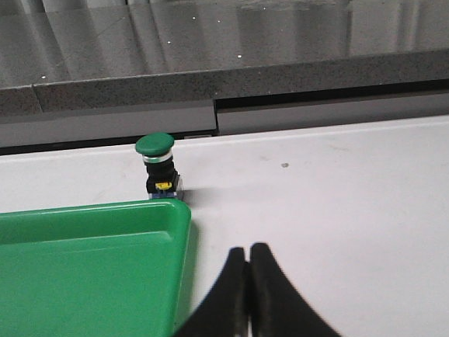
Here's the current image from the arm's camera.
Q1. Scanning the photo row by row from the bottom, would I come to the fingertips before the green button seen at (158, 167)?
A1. Yes.

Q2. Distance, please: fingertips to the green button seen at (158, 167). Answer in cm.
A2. 27.9 cm.

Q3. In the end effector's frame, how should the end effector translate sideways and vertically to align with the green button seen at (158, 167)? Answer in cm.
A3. 9.1 cm to the left; 6.0 cm down.

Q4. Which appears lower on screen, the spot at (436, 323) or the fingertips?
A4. The spot at (436, 323).

